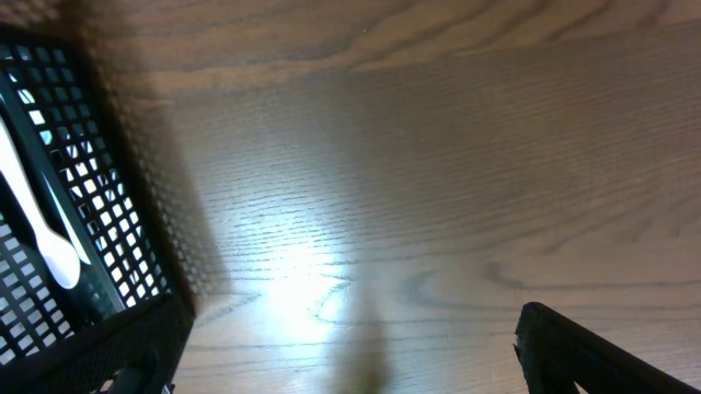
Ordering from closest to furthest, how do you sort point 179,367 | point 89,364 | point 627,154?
point 89,364, point 627,154, point 179,367

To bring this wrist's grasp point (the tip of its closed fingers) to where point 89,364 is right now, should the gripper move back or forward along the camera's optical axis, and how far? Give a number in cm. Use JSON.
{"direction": "back", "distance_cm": 3.0}

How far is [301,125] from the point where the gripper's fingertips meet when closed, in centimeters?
20.9

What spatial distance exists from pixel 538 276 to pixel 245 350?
29.1 cm

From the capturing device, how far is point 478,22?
25.5 centimetres

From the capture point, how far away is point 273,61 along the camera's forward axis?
0.26 meters

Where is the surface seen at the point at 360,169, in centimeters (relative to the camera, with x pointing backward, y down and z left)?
(-29.2, -2.2, -1.1)

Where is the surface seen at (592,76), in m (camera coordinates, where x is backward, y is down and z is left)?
(-0.267, -0.091, -0.186)

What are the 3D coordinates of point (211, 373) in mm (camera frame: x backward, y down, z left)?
(-365, 185, 140)

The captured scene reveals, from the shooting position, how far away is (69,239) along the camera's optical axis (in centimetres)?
29.8

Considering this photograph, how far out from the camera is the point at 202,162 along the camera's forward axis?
29.0 centimetres

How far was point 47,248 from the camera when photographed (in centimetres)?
29.8

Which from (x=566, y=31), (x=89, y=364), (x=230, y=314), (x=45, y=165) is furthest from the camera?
(x=230, y=314)

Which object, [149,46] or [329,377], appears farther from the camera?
[329,377]

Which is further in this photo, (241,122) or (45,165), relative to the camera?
(241,122)

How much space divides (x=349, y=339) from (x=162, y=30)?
0.31 m

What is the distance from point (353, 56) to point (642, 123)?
23.4 centimetres

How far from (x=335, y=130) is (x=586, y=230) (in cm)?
23.5

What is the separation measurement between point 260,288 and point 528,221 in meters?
0.25

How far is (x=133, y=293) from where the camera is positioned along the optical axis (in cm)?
25.7

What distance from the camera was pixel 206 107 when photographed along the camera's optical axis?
0.903 ft

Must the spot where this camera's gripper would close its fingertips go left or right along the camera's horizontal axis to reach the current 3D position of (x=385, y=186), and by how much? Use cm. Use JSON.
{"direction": "right", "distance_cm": 3.2}

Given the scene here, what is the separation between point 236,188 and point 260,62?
10.3 centimetres

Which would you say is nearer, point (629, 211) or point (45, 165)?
point (45, 165)

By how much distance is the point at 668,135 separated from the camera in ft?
0.92

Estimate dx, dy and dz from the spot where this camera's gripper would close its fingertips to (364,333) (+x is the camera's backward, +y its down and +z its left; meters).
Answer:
(-0.252, 0.100, -0.017)

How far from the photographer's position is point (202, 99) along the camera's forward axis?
0.895ft
